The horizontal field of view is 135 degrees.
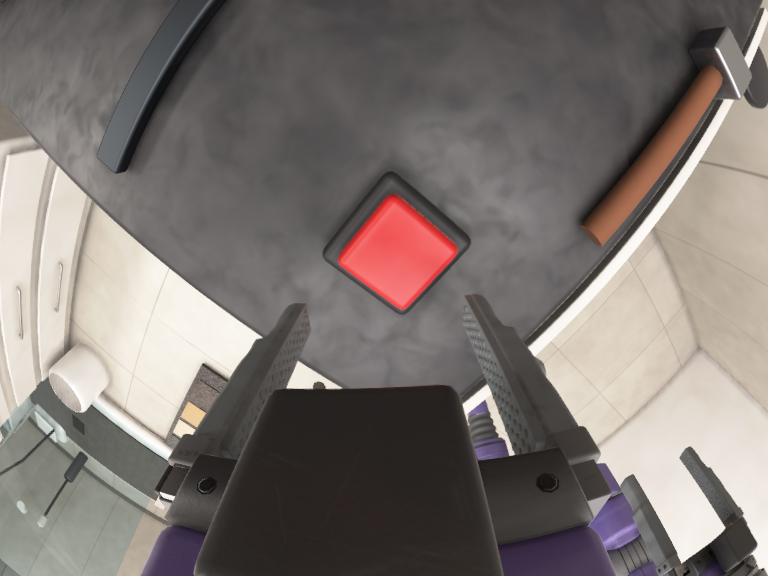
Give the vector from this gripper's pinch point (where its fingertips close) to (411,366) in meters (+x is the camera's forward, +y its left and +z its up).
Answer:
(0.087, -0.021, -0.049)

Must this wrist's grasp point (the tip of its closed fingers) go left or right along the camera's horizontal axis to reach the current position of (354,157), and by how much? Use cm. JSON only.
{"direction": "left", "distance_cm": 1.9}

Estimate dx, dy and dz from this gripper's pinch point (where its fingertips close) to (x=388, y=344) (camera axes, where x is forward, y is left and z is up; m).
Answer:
(0.078, -0.003, -0.030)

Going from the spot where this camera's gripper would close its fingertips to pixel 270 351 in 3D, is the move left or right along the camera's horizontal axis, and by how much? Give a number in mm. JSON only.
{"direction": "left", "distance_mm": 45}

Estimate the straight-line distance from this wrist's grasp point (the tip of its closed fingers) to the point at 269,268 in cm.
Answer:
10.0

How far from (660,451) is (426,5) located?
2.41 m

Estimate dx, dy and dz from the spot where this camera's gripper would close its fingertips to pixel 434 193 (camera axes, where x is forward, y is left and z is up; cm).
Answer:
(3.2, -3.1, 7.4)

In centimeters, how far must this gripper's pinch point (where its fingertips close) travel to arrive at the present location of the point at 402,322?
7.2

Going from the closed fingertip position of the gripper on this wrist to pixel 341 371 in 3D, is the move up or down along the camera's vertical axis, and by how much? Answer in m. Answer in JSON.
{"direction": "down", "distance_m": 0.054}

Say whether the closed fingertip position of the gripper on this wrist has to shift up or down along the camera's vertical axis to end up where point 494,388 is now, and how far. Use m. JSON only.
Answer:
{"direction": "down", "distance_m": 0.023}

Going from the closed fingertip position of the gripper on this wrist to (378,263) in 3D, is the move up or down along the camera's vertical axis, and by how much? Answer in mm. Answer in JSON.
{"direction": "up", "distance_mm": 28}

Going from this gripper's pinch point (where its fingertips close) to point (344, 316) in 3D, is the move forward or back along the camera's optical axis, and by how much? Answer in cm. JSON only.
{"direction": "forward", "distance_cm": 6.7}

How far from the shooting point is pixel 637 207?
200 mm

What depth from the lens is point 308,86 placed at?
17.1 centimetres

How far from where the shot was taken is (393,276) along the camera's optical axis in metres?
0.19

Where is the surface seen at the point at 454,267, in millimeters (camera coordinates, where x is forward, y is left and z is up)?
(221, -49, 14)

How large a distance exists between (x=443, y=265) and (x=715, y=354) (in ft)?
7.71

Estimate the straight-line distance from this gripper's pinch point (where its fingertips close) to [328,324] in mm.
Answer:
83

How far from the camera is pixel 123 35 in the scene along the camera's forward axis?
137 mm

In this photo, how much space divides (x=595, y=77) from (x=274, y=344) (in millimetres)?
261
